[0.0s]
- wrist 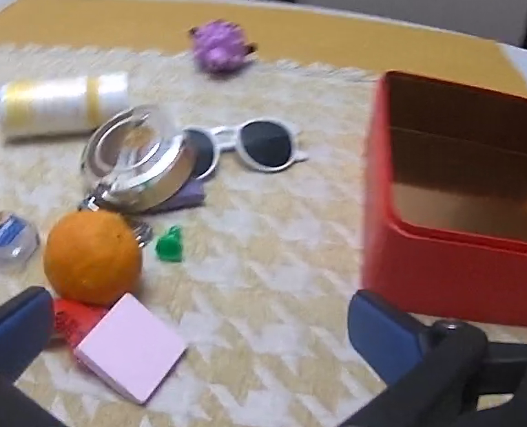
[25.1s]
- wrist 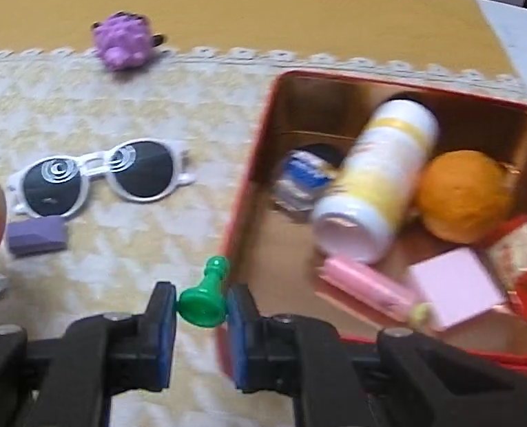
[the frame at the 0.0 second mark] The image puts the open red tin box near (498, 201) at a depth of 371 millimeters.
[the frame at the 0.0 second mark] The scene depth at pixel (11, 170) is 354 millimeters.
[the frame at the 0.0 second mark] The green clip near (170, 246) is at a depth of 301 millimeters.
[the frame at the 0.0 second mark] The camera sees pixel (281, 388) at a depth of 249 millimeters.
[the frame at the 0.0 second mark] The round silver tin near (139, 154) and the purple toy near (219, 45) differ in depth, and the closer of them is the round silver tin.
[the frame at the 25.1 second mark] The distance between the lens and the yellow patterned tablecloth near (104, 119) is 385 millimeters.
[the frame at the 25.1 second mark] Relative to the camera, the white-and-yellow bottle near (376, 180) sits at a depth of 271 millimeters.
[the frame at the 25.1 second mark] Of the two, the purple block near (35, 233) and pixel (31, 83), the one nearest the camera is the purple block near (35, 233).
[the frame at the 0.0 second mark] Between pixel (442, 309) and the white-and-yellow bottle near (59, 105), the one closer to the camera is pixel (442, 309).
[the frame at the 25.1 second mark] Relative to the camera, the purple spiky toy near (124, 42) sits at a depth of 398 millimeters.
